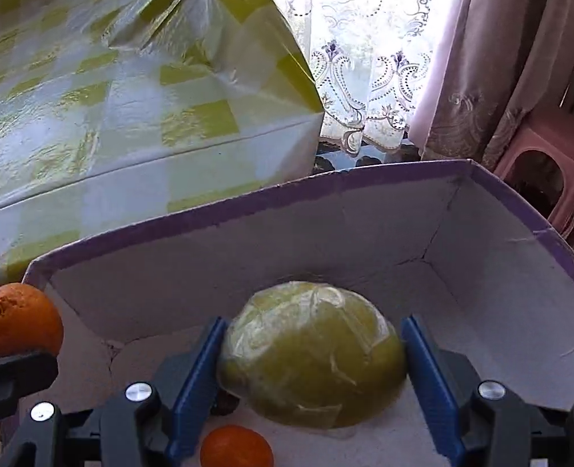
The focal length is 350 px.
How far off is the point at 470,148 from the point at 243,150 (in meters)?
0.997

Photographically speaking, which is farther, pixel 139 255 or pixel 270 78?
pixel 270 78

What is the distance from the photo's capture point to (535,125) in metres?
0.801

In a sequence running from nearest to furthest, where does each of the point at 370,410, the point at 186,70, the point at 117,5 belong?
the point at 370,410, the point at 186,70, the point at 117,5

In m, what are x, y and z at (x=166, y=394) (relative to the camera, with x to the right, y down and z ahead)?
(-0.032, 0.041, 0.080)

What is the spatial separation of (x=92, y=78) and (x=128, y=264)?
0.904 feet

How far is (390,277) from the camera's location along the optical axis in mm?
299

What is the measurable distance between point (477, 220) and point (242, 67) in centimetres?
23.4

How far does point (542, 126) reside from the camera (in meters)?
0.785

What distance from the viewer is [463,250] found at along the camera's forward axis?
0.856ft

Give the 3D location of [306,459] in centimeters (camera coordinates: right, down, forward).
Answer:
(1.0, 15.0, 20.0)

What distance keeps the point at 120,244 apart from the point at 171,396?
12.4 centimetres

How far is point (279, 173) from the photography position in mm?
214

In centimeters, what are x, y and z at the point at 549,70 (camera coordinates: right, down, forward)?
(70.6, -45.2, 68.8)

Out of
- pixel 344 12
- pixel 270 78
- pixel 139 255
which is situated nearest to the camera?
pixel 139 255

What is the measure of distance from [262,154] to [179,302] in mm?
116

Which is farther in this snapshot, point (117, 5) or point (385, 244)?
point (117, 5)

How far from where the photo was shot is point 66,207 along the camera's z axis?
0.198 meters

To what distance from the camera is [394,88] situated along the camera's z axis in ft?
3.262

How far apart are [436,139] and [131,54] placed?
0.955 metres

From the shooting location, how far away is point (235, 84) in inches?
11.51

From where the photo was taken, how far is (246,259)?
229 mm

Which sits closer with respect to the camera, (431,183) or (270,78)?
(431,183)
